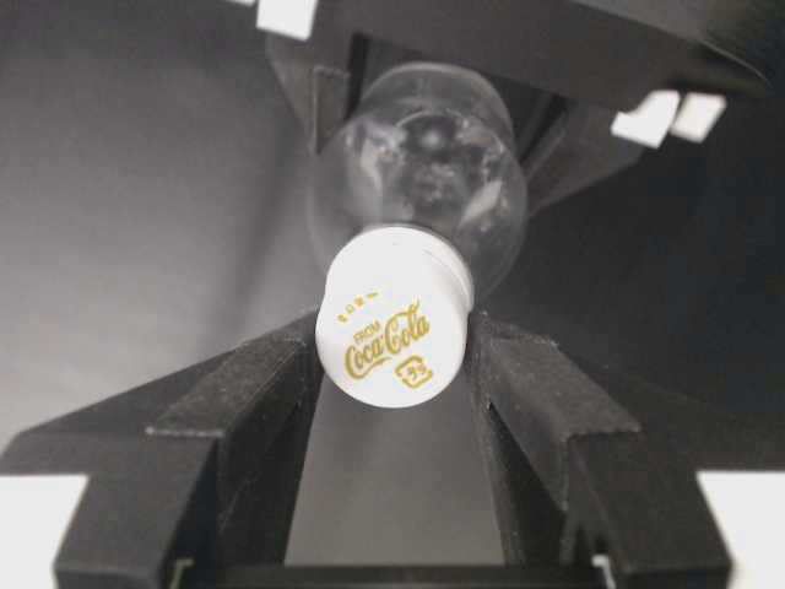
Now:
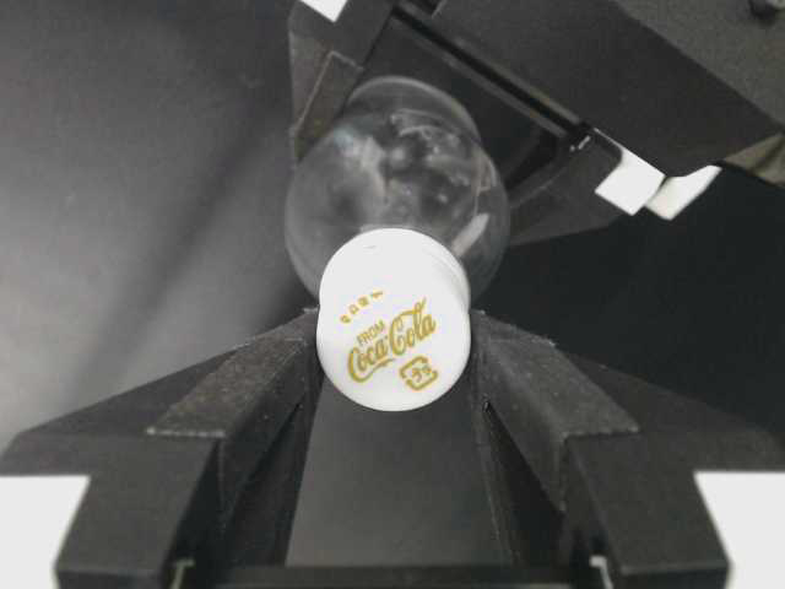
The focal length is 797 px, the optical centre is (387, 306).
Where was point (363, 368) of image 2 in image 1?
[360, 366]
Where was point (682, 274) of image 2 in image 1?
[744, 200]
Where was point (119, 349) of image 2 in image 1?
hidden
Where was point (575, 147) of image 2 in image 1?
[576, 101]
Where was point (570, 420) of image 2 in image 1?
on the gripper
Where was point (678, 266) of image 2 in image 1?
[738, 193]
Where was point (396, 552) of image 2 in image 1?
hidden
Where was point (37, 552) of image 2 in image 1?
on the gripper
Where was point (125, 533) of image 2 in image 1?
on the gripper
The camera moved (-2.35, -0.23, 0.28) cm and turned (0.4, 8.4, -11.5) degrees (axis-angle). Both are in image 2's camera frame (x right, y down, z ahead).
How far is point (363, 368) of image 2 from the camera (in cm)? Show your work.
Match in image 1: (360, 366)
Lens distortion: small
Without the rotation = (360, 366) rotated by (-0.4, -8.4, 11.5) degrees = (230, 354)
Parallax in x = 230 − 363 = -133 px
Pixels from centre = 230 − 387 = -157 px
Depth = (focal length × move right − pixels from centre × move ahead) ÷ parallax = (797 × (-2.35) − (-157) × 0.28) ÷ (-133) = (-1872.95 − (-43.96)) ÷ (-133) = -1828.99 ÷ (-133) = 13.8 cm
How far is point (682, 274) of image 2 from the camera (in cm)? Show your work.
Match in image 1: (744, 200)
Lens distortion: small
Without the rotation = (744, 200) rotated by (-0.4, -8.4, 11.5) degrees = (624, 269)
Parallax in x = 624 − 682 = -58 px
Pixels from centre = 624 − 387 = 237 px
Depth = (focal length × move right − pixels from centre × move ahead) ÷ parallax = (797 × (-2.35) − 237 × 0.28) ÷ (-58) = (-1872.95 − 66.36) ÷ (-58) = -1939.31 ÷ (-58) = 33.4 cm
